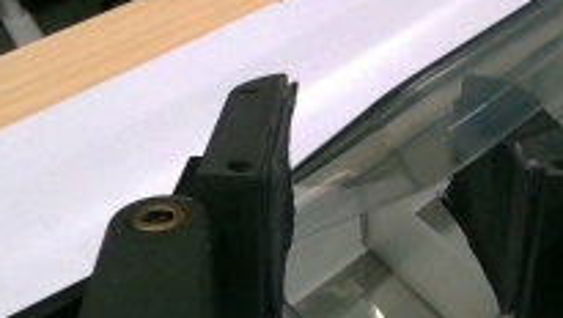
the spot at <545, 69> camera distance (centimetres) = 8.5
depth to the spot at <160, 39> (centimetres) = 38.3
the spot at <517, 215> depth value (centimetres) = 7.9
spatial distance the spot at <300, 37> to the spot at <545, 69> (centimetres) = 25.4
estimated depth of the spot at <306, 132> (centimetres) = 27.9
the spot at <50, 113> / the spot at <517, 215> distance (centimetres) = 27.7
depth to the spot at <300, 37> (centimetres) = 33.2
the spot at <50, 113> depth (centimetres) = 31.1
